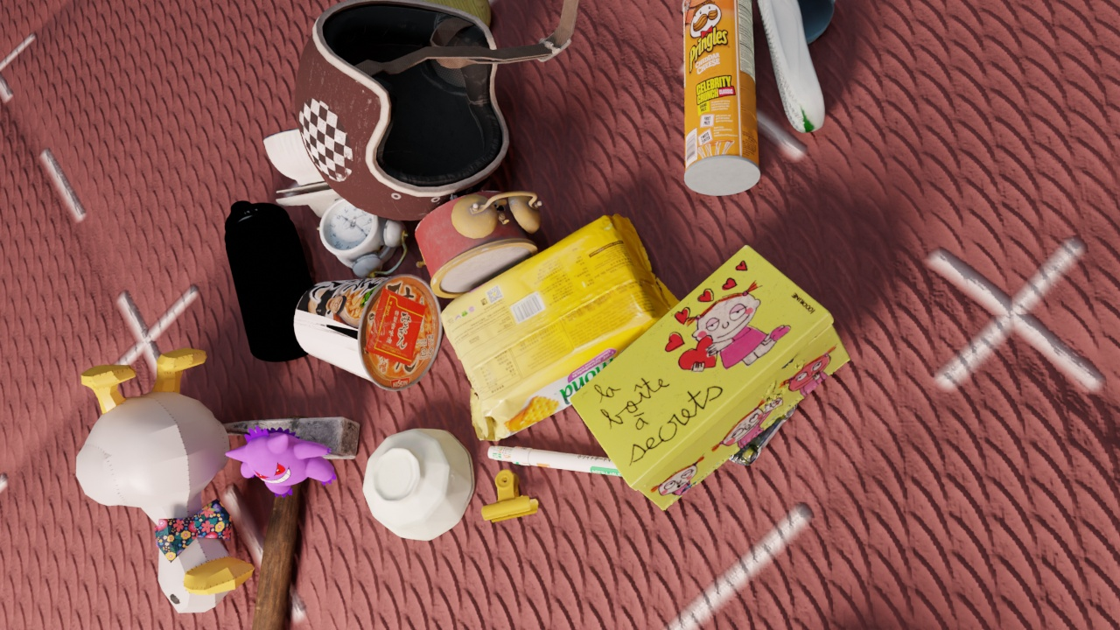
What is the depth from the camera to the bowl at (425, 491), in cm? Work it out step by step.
Opposite edges: (419, 428), (419, 541)
Actual size parallel to the image plane ≈ 11.5 cm
Size in the image = 541 − 428 = 113 px
Focal length ≈ 800 px
Distance = focal length × actual size / size in the image = 800 × 11.5 / 113 = 81.4 cm
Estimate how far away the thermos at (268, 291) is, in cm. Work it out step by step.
Opposite edges: (248, 201), (286, 361)
Actual size parallel to the image plane ≈ 19.6 cm
Size in the image = √((286 − 248)² + (361 − 201)²) = 164 px
Distance = focal length × actual size / size in the image = 800 × 19.6 / 164 = 95.6 cm
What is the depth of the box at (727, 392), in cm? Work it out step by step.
Opposite edges: (613, 461), (808, 293)
Actual size parallel to the image plane ≈ 23.1 cm
Size in the image = √((808 − 613)² + (461 − 293)²) = 257 px
Distance = focal length × actual size / size in the image = 800 × 23.1 / 257 = 71.9 cm
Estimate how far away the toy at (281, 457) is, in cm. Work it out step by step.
Opposite edges: (239, 447), (330, 483)
Actual size parallel to the image plane ≈ 10.0 cm
Size in the image = √((330 − 239)² + (483 − 447)²) = 98 px
Distance = focal length × actual size / size in the image = 800 × 10.0 / 98 = 81.6 cm
